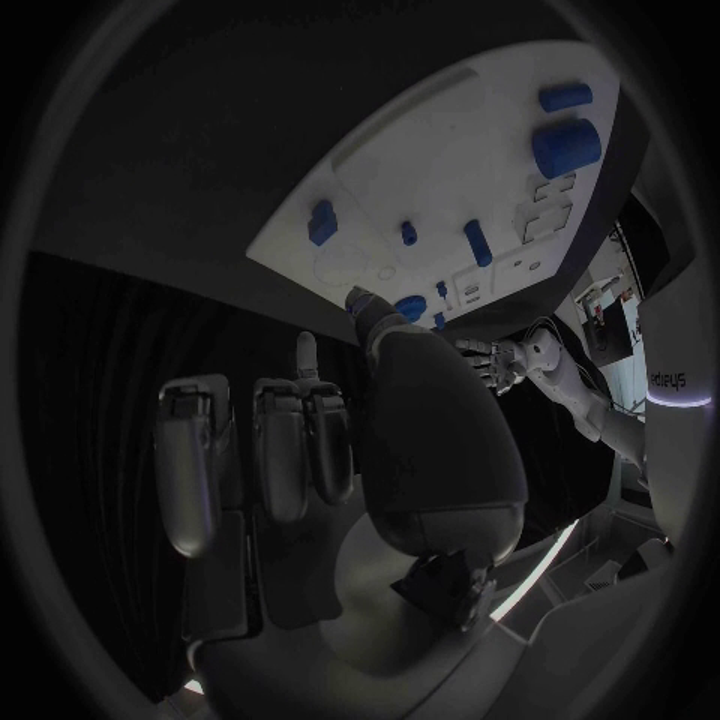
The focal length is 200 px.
### Estimate the camera's range to the spot at pixel [378, 177]. Report lengths in cm. Digits only.
12.1

### Tell me how far into the scene the board near [435, 150] sits, measured from the camera. Report lengths in cm. Digits only.
10.4

### I want to know how far the spot at pixel [465, 321] is from the camera. Report lengths in cm. Digits only.
46.6

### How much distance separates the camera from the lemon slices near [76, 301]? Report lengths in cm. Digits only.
Not in frame

